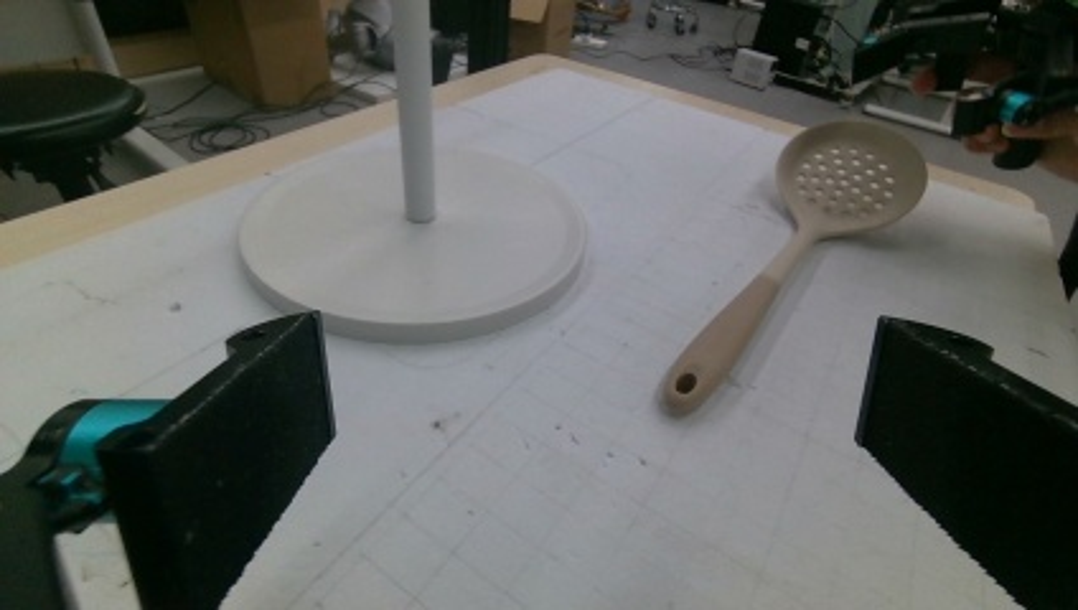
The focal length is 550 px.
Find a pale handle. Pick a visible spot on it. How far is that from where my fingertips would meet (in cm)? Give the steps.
Where the fingertips would meet: at (586, 341), depth ≈ 11.4 cm
Pale handle: at (705, 362), depth ≈ 26.6 cm
Ahead = object depth - fingertip depth = 26.6 - 11.4 = 15.2 cm
Right of the fingertips ≈ 7.1 cm
Down from the fingertips ≈ 2.0 cm
Straight-line distance = √(ahead² + right² + down²) = √(15.2² + 7.1² + 2.0²) = 16.9 cm
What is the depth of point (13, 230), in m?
0.32
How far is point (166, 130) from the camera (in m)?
1.83
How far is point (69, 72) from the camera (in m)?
1.03
